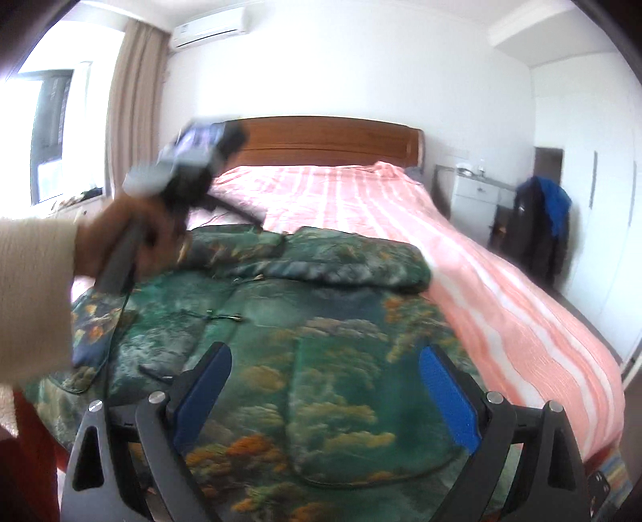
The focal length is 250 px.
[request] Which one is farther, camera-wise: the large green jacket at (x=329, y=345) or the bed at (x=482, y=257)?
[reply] The bed
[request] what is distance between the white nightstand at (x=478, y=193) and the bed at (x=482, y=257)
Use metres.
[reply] Approx. 1.455 metres
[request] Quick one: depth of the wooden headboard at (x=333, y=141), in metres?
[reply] Approx. 1.795 metres
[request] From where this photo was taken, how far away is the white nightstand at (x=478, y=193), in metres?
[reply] Approx. 1.578 metres
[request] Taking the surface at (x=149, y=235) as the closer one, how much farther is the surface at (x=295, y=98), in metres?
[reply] Approx. 1.631 metres
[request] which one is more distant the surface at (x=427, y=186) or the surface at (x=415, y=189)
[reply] The surface at (x=427, y=186)
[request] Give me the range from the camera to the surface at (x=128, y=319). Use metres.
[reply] Approx. 0.229 metres
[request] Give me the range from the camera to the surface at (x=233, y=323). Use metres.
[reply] Approx. 0.251 metres
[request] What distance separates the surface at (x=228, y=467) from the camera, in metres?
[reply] Approx. 0.116 metres
